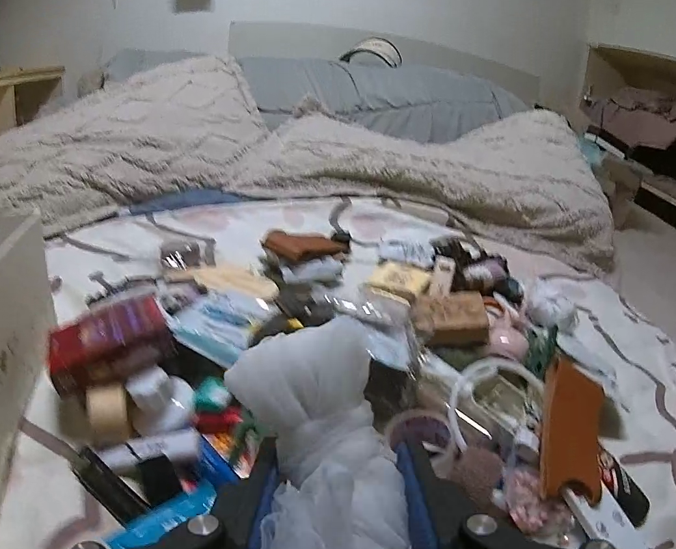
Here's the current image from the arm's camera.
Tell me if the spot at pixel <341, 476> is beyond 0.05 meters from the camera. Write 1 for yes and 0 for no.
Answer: 1
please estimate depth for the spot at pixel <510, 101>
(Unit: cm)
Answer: approximately 103.5 centimeters
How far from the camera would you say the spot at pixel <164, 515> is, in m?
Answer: approximately 0.155 meters
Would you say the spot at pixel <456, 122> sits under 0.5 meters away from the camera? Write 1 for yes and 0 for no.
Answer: 0
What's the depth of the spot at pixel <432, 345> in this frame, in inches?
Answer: approximately 12.3 inches
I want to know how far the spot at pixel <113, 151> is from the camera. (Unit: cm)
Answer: approximately 59.6 centimeters
